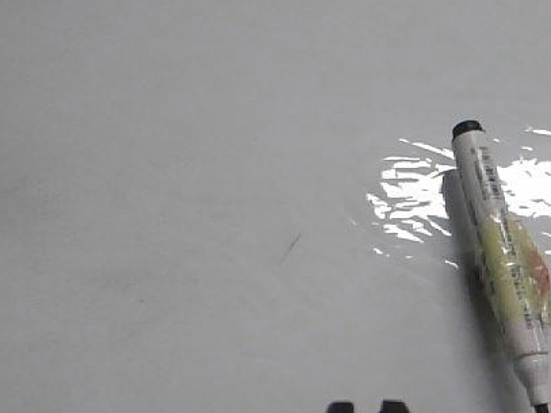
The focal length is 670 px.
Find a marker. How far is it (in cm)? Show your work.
Location: (515, 274)
Edge pixels: (456, 127), (547, 364)
Size in the image = sqrt((547 - 456)^2 + (364 - 127)^2) = 254 px
Physical size: about 10.7 cm
Depth = focal length * physical size / size in the image = 670 * 10.7 / 254 = 28.2 cm
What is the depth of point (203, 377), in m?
0.267
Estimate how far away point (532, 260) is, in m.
0.269
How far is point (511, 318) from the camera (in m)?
0.253
